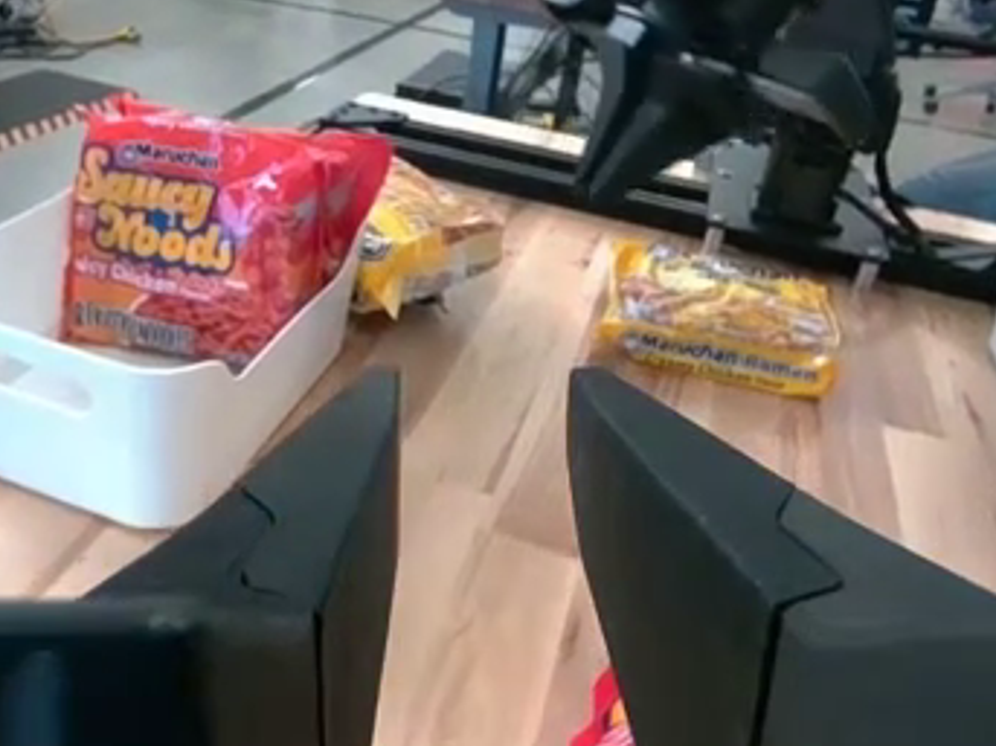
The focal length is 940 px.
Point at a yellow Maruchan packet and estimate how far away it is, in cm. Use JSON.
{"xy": [730, 320], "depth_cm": 52.7}
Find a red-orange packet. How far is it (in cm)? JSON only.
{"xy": [219, 204], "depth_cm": 43.8}
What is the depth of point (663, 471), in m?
0.078
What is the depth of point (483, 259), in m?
0.532
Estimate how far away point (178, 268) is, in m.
0.454
